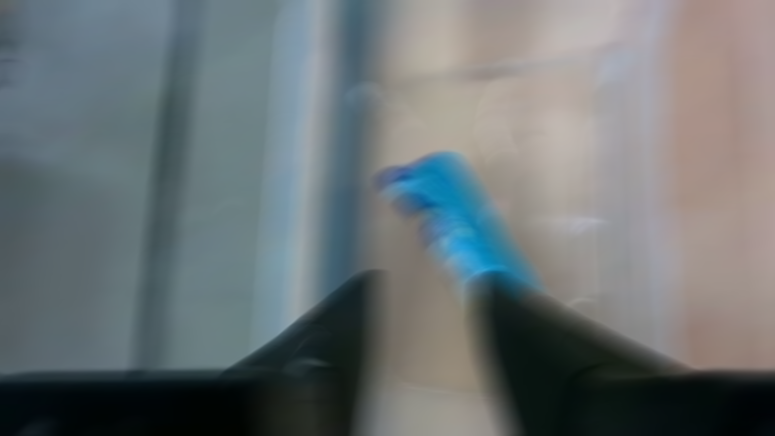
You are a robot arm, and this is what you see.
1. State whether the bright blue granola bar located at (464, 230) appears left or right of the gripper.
right
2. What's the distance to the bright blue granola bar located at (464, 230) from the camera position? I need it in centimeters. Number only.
17.3
